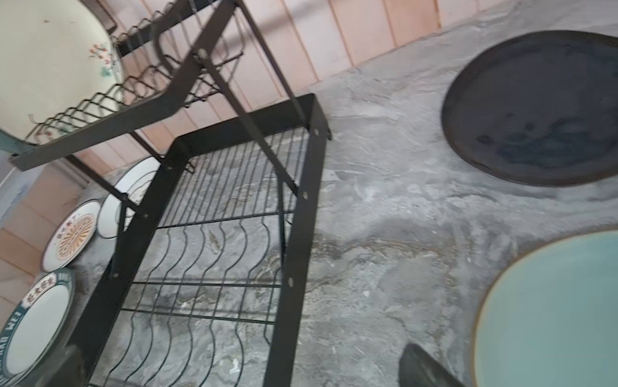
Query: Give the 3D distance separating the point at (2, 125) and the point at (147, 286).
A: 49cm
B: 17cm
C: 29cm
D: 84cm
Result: C
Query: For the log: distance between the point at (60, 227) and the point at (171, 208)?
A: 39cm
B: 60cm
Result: A
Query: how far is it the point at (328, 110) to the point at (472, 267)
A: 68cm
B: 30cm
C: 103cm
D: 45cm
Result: B
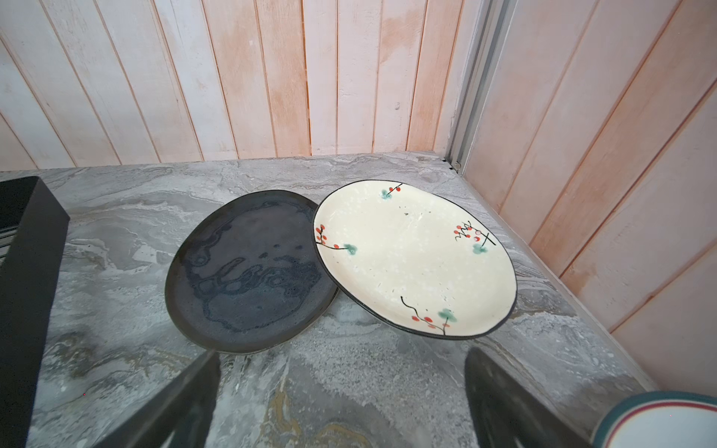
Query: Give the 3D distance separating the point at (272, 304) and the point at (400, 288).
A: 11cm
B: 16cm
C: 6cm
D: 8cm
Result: A
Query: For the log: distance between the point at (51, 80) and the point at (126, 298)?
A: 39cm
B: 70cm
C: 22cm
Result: A
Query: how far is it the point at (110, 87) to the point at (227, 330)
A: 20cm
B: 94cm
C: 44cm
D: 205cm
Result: C
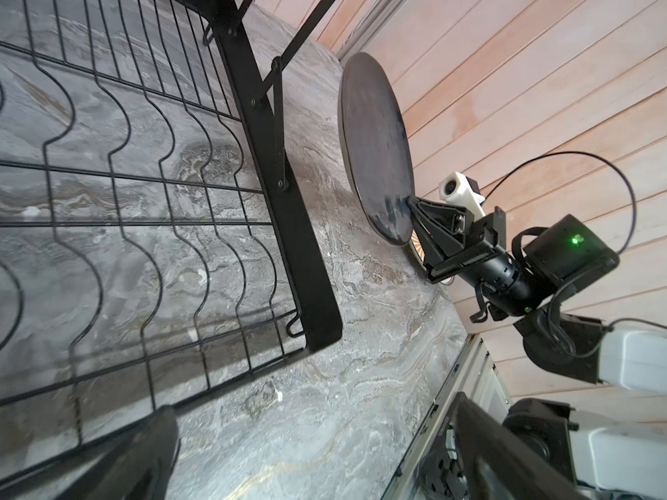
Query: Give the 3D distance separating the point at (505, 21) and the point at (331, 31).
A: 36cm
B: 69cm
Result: A
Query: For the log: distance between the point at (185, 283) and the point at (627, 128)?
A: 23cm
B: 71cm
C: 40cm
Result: B
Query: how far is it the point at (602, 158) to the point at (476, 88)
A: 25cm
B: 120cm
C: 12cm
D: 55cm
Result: A
